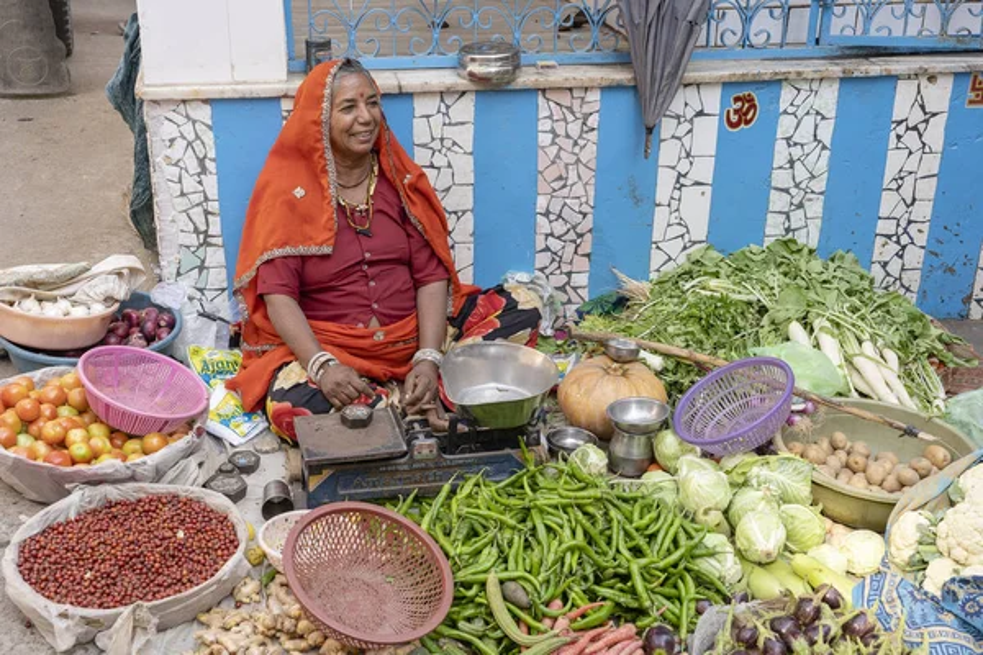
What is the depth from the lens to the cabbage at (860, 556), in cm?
347.9
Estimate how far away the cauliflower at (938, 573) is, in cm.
327.1
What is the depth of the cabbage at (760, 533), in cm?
345.5
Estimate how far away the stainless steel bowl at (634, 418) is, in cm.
412.9
